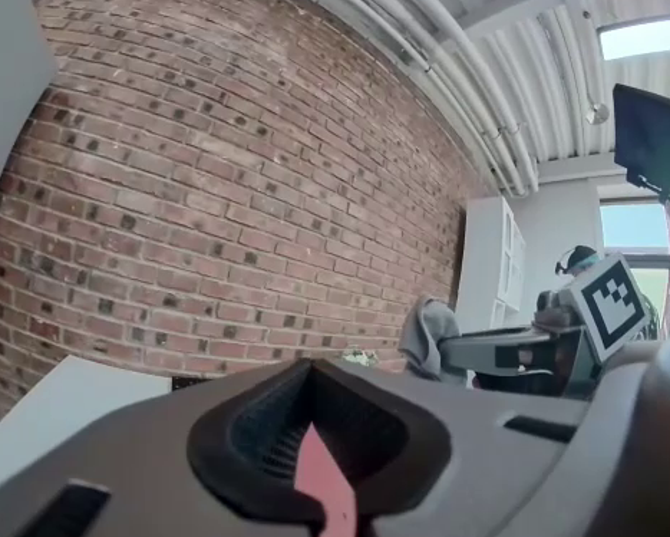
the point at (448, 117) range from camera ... 56 in
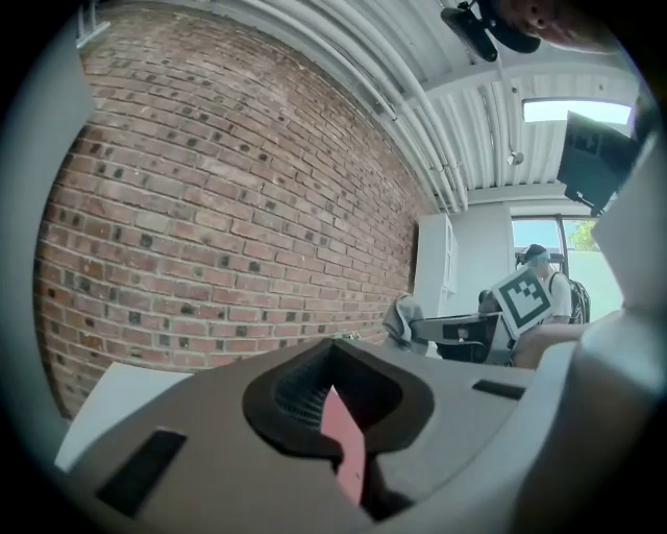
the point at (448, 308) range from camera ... 76 in
